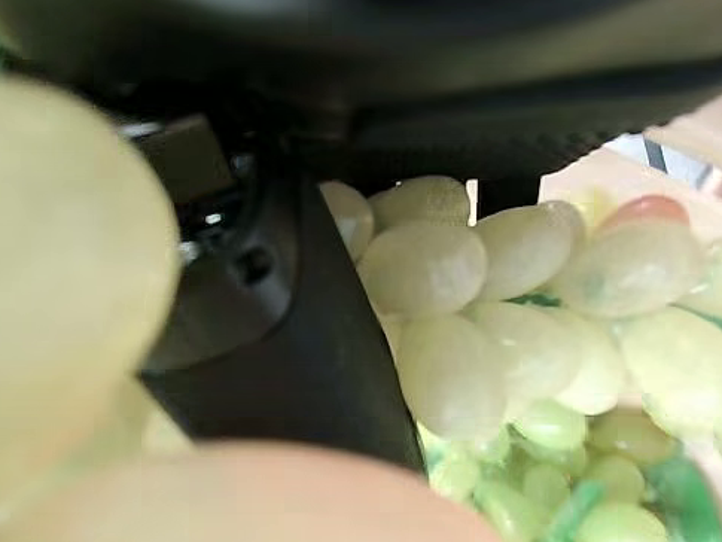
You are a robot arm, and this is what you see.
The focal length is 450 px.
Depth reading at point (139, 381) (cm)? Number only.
6.6

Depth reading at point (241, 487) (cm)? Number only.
6.1

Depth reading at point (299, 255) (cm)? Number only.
6.1

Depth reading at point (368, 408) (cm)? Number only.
7.2

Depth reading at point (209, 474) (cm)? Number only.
6.2

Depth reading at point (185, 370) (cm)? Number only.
6.3

